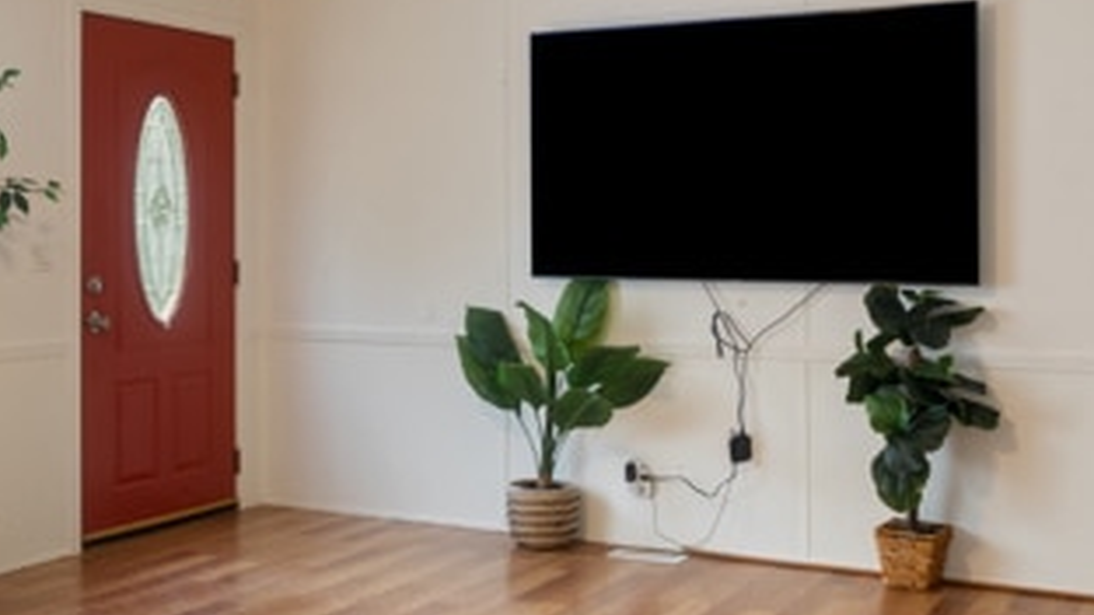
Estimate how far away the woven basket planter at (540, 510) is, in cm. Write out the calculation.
Edges: (505, 514), (585, 514)
True size ≈ 30.7 cm
Size in pixels = 585 - 505 = 80 px
Focal length ≈ 1370 px
Depth = focal length · true size / size in pixels = 1370 · 30.7 / 80 = 525.7 cm
